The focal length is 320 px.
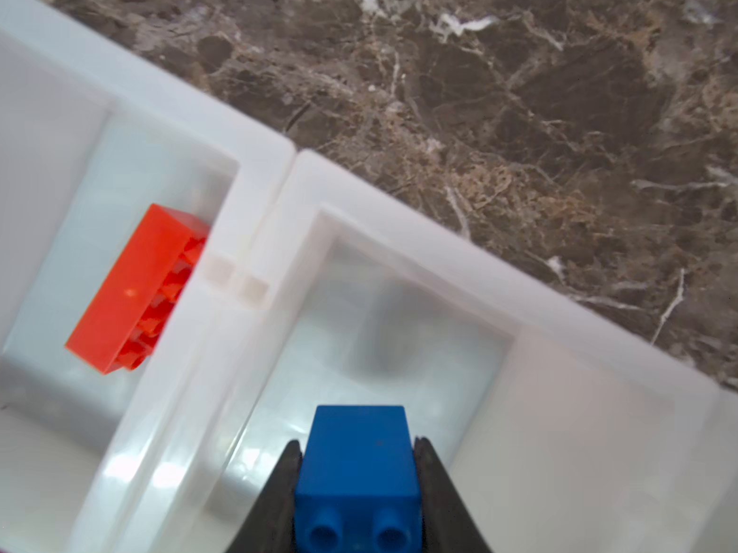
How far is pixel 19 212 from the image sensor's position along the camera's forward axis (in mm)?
129

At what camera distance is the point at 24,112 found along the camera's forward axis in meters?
0.115

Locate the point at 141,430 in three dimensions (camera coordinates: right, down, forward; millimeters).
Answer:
(-57, 36, 77)

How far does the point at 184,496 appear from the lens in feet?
0.268

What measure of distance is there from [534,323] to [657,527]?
5.9 cm

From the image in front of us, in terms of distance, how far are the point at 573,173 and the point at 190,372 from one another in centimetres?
18.1

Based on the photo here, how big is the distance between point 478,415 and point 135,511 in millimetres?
136

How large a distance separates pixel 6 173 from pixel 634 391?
22.5cm

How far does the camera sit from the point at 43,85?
117 millimetres

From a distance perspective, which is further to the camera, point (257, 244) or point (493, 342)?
point (493, 342)

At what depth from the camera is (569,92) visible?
0.523 ft

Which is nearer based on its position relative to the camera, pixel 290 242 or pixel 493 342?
pixel 290 242

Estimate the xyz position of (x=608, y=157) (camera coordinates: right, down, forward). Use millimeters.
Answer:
(117, -55, 162)

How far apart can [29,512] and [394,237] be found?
0.173 m

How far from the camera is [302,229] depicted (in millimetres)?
77

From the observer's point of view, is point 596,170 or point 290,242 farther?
point 596,170

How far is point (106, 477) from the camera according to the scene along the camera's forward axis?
7.7 centimetres

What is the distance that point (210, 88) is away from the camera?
0.150m

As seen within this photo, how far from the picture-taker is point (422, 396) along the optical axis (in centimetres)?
15.8

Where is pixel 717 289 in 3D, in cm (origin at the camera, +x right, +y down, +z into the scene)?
(17.4, 0.6, 16.7)

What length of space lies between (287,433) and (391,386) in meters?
0.055
